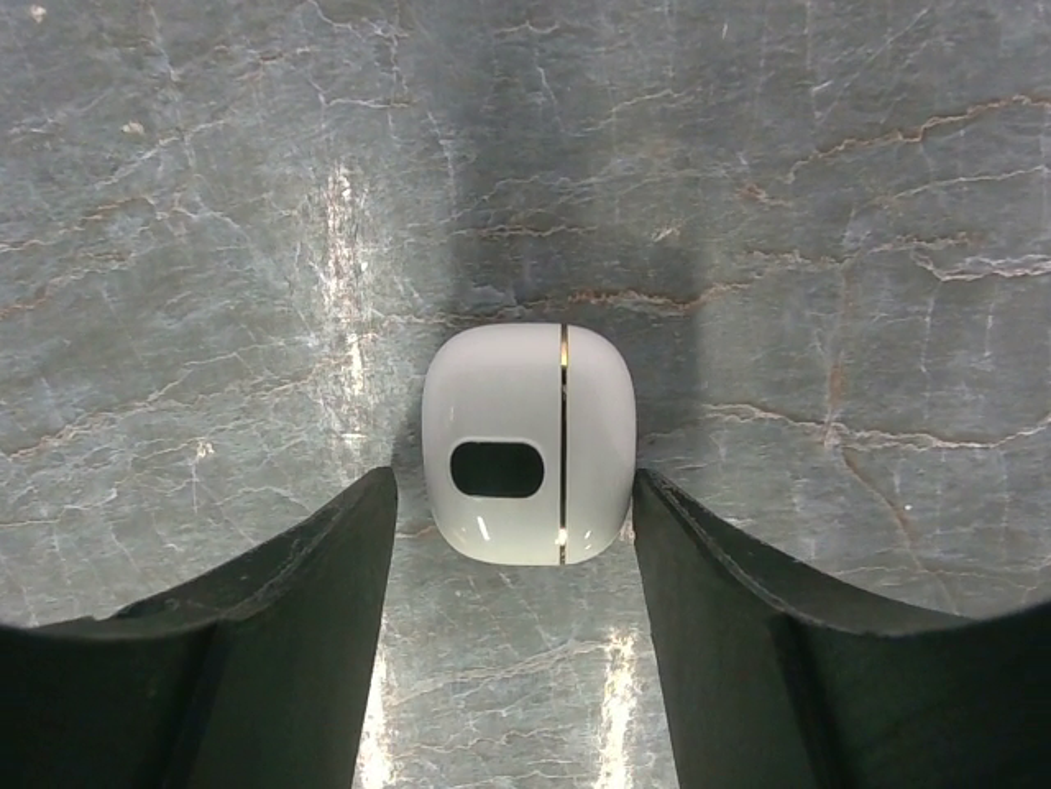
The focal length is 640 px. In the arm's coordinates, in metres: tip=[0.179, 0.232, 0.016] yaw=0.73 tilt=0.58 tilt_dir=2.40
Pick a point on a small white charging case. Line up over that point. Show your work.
Small white charging case: at (527, 401)
Where the gripper would land: (514, 485)
Gap right in the picture ≈ 0.004 m
Gap up in the picture ≈ 0.024 m
Picture right, in the arm's axes = (cos(yaw), sin(yaw)) = (cos(0.73), sin(0.73)) = (0.745, 0.667)
Picture up, in the arm's axes = (-sin(yaw), cos(yaw)) = (-0.667, 0.745)
Move = gap right × picture right + gap up × picture up = 0.004 × (0.745, 0.667) + 0.024 × (-0.667, 0.745) = (-0.013, 0.021) m
Goal = tip + move = (0.179, 0.232) + (-0.013, 0.021) = (0.166, 0.253) m
Length of the move = √((-0.013)² + 0.021²) = 0.025 m
Lined up before moving (within 0.02 m)? 0.025 ≥ 0.02, so no
